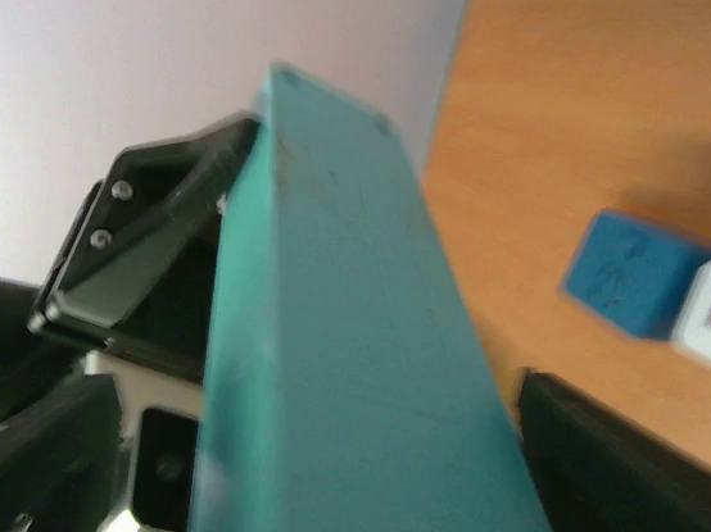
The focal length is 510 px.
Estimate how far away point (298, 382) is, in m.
0.08
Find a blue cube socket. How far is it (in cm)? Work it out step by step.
Position in the image: (633, 269)
Opposite edges: (615, 323), (659, 229)
Apparent span = √((659 - 615)² + (323 - 229)²) = 104 px
Actual span ≈ 5.7 cm
Depth = focal length · actual span / apparent span = 510 · 5.7 / 104 = 28.0 cm
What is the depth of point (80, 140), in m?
0.58
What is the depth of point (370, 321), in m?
0.10
